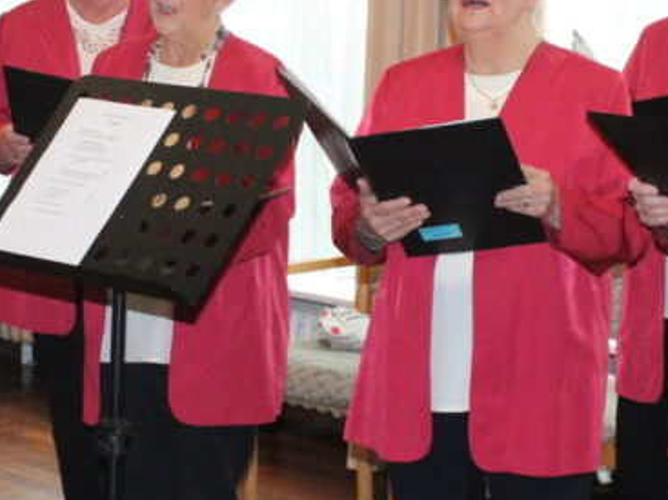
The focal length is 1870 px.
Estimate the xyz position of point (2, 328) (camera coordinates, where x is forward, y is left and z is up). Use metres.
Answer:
(7.08, 1.26, -0.30)

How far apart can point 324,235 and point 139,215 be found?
338 centimetres

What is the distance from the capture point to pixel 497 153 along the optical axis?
271 cm

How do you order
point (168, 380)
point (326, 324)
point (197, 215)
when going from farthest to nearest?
point (326, 324)
point (168, 380)
point (197, 215)

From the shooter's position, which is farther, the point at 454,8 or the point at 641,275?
the point at 641,275

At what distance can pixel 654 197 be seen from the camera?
2.85 m

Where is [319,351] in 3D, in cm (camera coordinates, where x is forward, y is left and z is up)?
(532, 4, -29)

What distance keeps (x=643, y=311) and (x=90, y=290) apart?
1089mm

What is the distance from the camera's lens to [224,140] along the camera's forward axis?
2.76m

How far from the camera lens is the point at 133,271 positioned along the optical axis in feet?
8.71

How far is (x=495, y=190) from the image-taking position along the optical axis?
2790 mm

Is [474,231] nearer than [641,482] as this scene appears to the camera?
Yes

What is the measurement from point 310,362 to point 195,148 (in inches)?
97.8

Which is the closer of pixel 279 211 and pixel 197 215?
pixel 197 215

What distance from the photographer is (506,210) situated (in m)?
2.83

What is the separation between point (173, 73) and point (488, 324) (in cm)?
86

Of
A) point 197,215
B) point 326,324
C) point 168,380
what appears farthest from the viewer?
point 326,324

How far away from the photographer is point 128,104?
9.52ft

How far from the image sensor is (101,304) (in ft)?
11.9

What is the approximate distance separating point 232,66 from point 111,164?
0.64 meters

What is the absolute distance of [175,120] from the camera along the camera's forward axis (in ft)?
9.28

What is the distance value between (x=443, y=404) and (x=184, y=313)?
22.7 inches

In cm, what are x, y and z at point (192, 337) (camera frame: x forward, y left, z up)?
(335, 25, -16)
